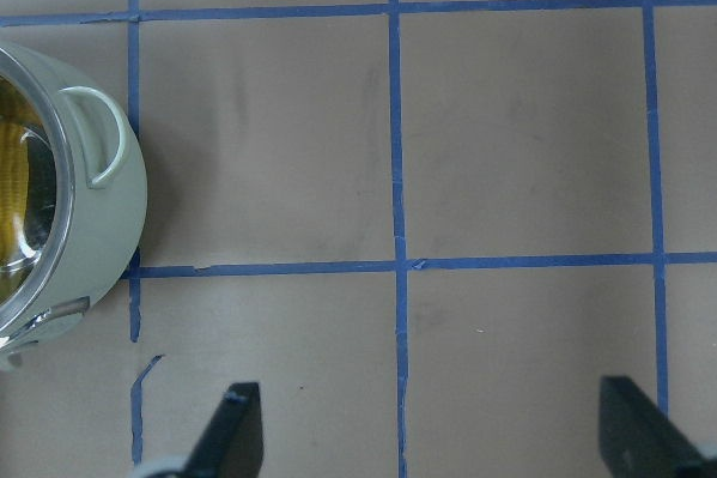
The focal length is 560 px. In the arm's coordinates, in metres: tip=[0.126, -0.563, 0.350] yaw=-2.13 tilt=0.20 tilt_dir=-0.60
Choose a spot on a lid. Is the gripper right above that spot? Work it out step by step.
Lid: at (28, 167)
Spot straight below the gripper: (400, 291)
Gap right in the picture ≈ -0.310 m
Gap up in the picture ≈ 0.114 m
Picture right, in the arm's axes = (cos(yaw), sin(yaw)) = (cos(-2.13), sin(-2.13)) = (-0.531, -0.848)
Picture up, in the arm's axes = (-sin(yaw), cos(yaw)) = (0.848, -0.531)
Move = gap right × picture right + gap up × picture up = -0.310 × (-0.531, -0.848) + 0.114 × (0.848, -0.531) = (0.261, 0.202) m
New position = tip + move = (0.126, -0.563) + (0.261, 0.202) = (0.387, -0.361) m
Distance to move = √(0.261² + 0.202²) = 0.330 m
Lined up (within 0.02 m)? 0.330 ≥ 0.02, so no
